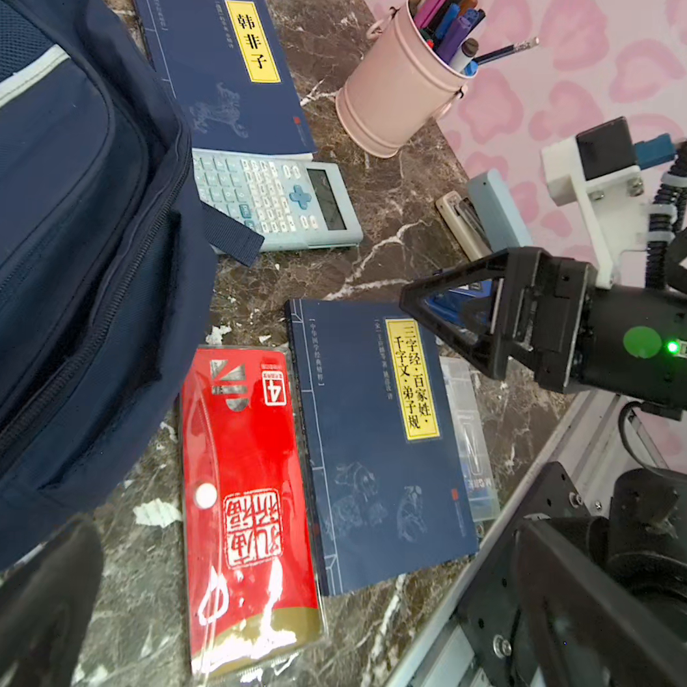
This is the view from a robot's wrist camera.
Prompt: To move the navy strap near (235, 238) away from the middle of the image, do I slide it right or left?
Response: left

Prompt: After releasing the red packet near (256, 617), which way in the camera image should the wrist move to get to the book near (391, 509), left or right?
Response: right

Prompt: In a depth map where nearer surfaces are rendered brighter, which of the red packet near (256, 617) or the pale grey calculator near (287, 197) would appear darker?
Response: the pale grey calculator

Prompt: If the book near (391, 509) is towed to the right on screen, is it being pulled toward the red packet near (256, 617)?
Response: no

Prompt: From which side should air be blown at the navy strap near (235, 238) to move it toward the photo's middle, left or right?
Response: left

